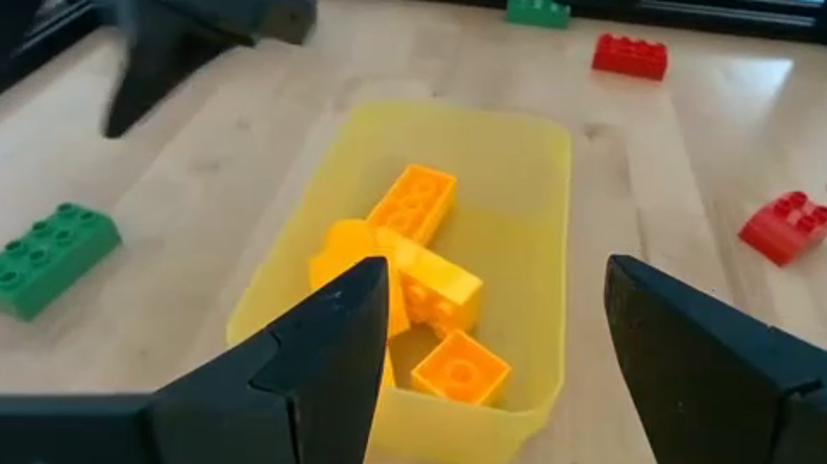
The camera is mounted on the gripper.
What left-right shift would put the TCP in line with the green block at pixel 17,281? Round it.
Left: 0.22 m
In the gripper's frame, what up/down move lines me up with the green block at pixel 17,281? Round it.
Down: 0.08 m
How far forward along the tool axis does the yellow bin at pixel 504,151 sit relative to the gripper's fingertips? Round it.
0.22 m
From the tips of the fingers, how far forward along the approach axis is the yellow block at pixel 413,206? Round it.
0.21 m
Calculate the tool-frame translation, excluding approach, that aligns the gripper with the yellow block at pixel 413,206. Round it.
Left: 0.03 m / down: 0.06 m
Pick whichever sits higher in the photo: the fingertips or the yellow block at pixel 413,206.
The yellow block at pixel 413,206
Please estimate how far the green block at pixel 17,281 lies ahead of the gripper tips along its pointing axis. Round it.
0.14 m
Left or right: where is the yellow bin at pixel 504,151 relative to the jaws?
Right
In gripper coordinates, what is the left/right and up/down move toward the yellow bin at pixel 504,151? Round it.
Right: 0.03 m / down: 0.03 m
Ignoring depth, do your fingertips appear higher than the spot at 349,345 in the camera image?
Yes
